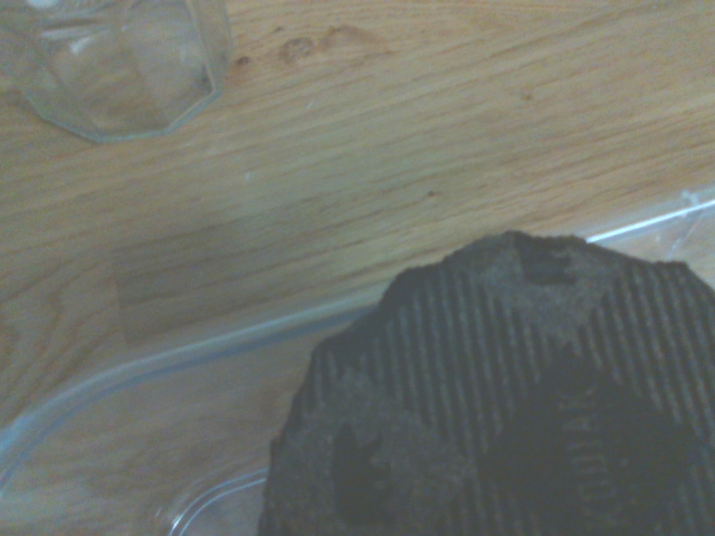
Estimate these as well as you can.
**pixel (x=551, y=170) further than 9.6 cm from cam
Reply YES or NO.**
YES

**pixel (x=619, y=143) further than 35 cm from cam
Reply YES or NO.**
NO

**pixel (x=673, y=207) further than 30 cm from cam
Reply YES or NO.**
NO

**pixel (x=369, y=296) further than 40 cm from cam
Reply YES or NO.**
NO

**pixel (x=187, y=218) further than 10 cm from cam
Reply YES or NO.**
YES

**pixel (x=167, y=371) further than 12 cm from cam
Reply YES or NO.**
YES

